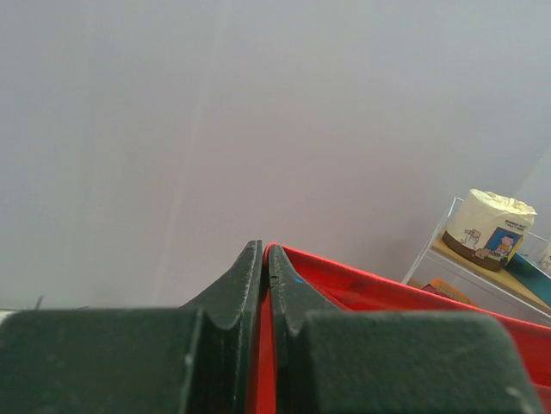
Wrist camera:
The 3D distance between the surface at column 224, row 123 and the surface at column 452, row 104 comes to 19in.
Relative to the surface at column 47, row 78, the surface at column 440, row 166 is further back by 10in.
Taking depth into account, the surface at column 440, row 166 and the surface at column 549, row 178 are 13in apart.
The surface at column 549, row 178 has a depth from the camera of 34in.
